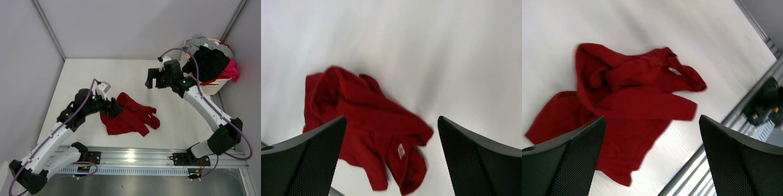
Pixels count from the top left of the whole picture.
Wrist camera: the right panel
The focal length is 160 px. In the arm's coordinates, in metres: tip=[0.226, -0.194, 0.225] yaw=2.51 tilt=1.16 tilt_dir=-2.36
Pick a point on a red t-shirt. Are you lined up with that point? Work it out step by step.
Red t-shirt: pixel (632, 102)
Spot straight below the gripper: (621, 129)
Offset right in the image: about 0.014 m
Offset up in the image: about 0.052 m
Image right, in the arm's axes = (cos(yaw), sin(yaw)) = (cos(2.51), sin(2.51)) = (-0.807, 0.590)
Image up, in the arm's axes = (-sin(yaw), cos(yaw)) = (-0.590, -0.807)
Move = offset right * image right + offset up * image up = 0.014 * (-0.807, 0.590) + 0.052 * (-0.590, -0.807) = (-0.042, -0.034) m
New position = tip + move = (0.226, -0.194) + (-0.042, -0.034) = (0.184, -0.228) m
Distance to move = sqrt((-0.042)^2 + (-0.034)^2) = 0.054 m
Lined up (within 0.02 m)? 0.054 >= 0.02, so no
